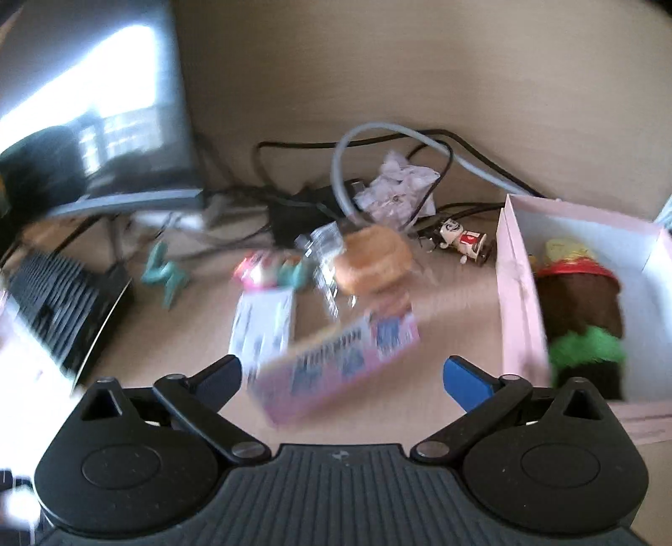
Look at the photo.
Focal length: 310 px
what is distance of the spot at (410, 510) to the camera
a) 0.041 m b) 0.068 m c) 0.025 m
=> a)
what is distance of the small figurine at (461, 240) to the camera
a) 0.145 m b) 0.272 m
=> b)
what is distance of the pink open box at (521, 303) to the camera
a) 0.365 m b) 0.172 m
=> b)
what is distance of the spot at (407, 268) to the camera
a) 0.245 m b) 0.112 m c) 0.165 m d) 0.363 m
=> a)
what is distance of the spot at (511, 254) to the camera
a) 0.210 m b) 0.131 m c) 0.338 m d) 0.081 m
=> a)
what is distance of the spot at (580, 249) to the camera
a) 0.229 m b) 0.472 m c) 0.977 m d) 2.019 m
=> a)
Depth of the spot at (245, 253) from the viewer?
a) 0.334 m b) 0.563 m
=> a)
